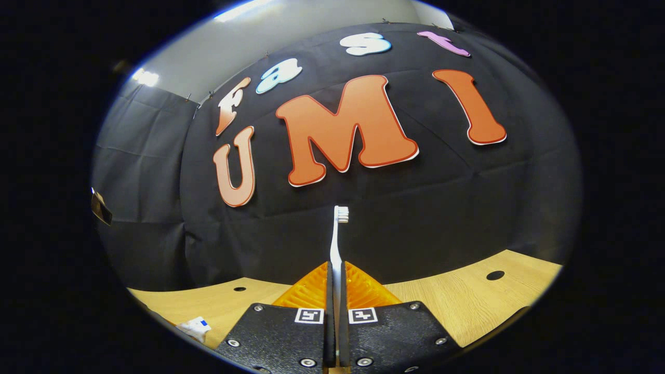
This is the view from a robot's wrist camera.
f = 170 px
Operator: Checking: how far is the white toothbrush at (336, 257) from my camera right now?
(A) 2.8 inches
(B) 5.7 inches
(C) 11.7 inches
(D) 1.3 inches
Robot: (B)
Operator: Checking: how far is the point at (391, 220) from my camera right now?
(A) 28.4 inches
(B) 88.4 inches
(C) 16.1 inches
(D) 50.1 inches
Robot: (C)
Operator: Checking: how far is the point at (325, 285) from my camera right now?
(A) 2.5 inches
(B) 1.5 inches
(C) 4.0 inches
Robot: (C)
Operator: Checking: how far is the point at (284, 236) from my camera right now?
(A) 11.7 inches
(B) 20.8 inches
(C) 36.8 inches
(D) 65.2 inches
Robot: (B)
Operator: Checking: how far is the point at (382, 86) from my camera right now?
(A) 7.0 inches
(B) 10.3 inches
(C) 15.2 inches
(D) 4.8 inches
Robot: (C)
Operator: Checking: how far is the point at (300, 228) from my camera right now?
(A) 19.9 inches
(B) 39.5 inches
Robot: (A)
